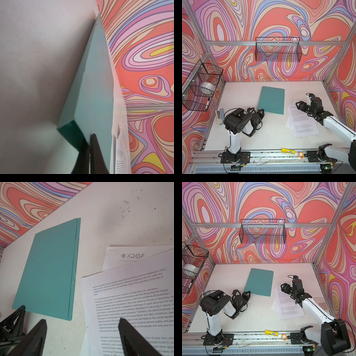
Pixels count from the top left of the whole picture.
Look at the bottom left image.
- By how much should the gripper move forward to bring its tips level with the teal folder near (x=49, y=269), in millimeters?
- 259 millimeters.
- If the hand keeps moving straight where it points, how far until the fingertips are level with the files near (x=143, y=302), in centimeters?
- 7.3 centimeters.
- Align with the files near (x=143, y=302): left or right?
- Right.
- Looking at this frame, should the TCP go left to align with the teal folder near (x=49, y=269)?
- Yes.
